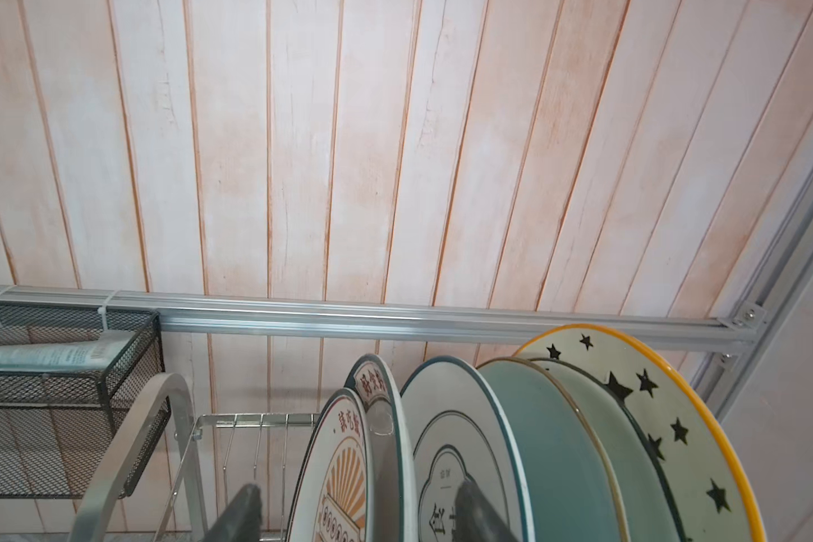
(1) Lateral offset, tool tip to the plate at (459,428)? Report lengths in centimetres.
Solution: Roughly 6.1 cm right.
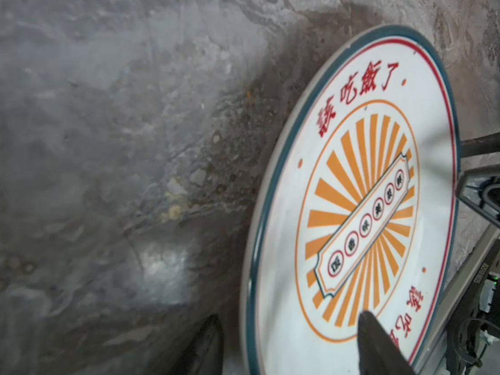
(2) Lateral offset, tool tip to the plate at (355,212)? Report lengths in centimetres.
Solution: Roughly 3.0 cm right.
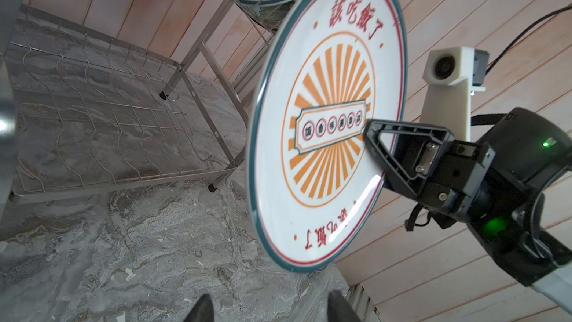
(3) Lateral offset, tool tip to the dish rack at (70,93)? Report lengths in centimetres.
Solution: Roughly 30.2 cm left.
